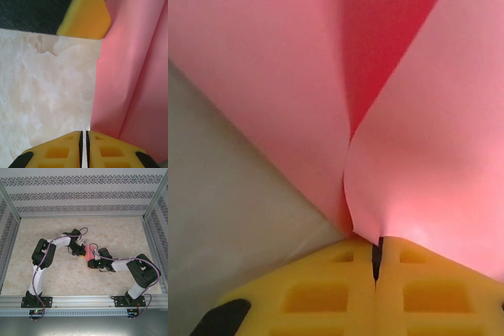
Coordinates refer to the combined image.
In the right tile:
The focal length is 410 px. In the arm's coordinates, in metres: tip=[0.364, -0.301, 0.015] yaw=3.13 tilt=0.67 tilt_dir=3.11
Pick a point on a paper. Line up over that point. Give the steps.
Paper: pixel (462, 65)
Where the gripper would land: (371, 253)
Offset right in the image ≈ 0.023 m
Offset up in the image ≈ 0.042 m
Image right, in the arm's axes = (cos(yaw), sin(yaw)) = (cos(3.13), sin(3.13)) = (-1.000, 0.012)
Image up, in the arm's axes = (-sin(yaw), cos(yaw)) = (-0.012, -1.000)
Move = offset right × image right + offset up × image up = 0.023 × (-1.000, 0.012) + 0.042 × (-0.012, -1.000) = (-0.024, -0.042) m
Goal = tip + move = (0.364, -0.301) + (-0.024, -0.042) = (0.340, -0.343) m
Distance to move = √((-0.024)² + (-0.042)²) = 0.048 m
Lined up already (within 0.02 m)? 0.048 ≥ 0.02, so no
